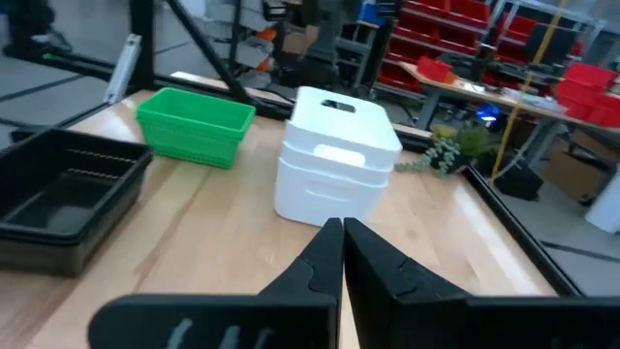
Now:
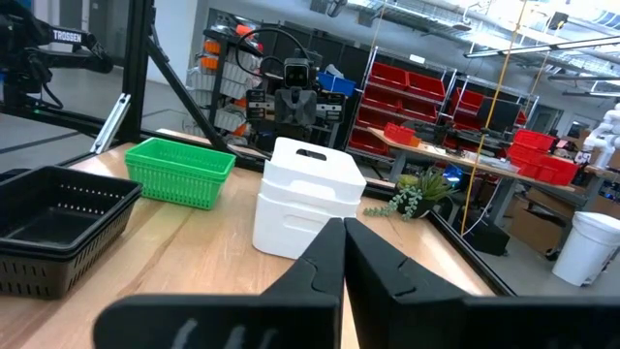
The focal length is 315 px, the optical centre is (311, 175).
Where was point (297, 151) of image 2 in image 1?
[323, 102]
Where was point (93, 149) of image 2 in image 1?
[106, 99]
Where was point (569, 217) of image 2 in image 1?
[614, 161]
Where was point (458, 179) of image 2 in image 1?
[494, 119]
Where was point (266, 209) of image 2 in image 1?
[288, 175]
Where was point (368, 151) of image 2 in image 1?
[397, 87]
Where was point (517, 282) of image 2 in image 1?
[545, 228]
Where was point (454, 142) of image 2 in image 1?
[494, 76]
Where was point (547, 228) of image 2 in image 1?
[587, 173]
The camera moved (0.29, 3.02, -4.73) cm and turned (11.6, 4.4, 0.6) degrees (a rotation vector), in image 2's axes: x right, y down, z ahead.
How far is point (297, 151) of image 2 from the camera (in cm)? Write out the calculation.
Same point in image 1: (323, 102)
Lens distortion: small
Without the rotation = (323, 102) rotated by (-11.6, -4.4, -0.6) degrees = (298, 167)
Shift in y = 167 − 151 = 16 px
Pixels from centre = 167 − 175 = -8 px
Depth = (focal length × move down − pixels from centre × move ahead) ÷ shift = (315 × 3.02 − (-8) × (-4.73)) ÷ 16 = (951.3 − 37.84) ÷ 16 = 913.46 ÷ 16 = 57.1 cm
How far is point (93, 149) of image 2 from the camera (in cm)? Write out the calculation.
Same point in image 1: (106, 99)
Lens distortion: small
Without the rotation = (106, 99) rotated by (-11.6, -4.4, -0.6) degrees = (76, 164)
Shift in x = 76 − 93 = -17 px
Pixels from centre = 76 − 311 = -235 px
Depth = (focal length × move right − pixels from centre × move ahead) ÷ shift = (315 × 0.29 − (-235) × (-4.73)) ÷ (-17) = (91.35 − 1111.55) ÷ (-17) = -1020.2 ÷ (-17) = 60.0 cm
